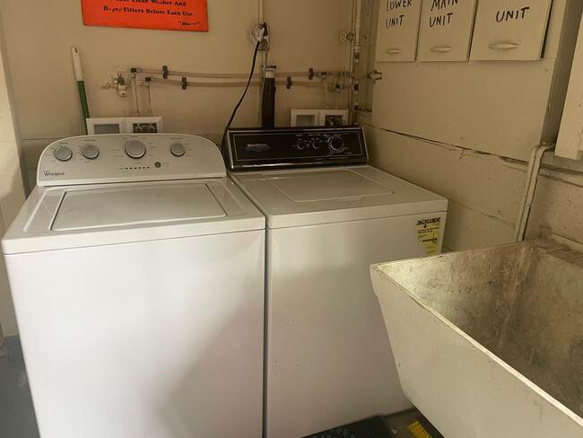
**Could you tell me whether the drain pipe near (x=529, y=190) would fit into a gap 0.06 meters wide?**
Yep.

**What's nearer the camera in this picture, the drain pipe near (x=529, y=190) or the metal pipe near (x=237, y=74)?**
The drain pipe.

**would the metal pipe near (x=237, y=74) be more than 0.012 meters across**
Yep.

